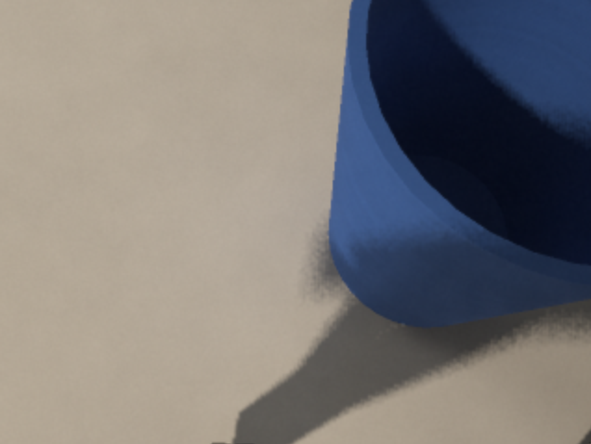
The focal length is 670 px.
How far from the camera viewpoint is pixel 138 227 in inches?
7.65

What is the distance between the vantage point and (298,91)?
215 millimetres

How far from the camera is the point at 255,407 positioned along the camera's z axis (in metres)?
0.18

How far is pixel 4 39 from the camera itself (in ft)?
0.69

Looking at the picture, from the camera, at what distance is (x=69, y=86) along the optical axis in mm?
207

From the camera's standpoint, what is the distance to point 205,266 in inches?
7.58

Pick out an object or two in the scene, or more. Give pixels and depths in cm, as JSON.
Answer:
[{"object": "cup", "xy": [528, 114], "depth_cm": 17.9}]

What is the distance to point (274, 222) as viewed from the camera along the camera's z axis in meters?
0.20

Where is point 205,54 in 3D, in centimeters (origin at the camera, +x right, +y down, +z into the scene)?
(-2.9, -5.3, 21.6)

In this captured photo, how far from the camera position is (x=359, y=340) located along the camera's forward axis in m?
0.19
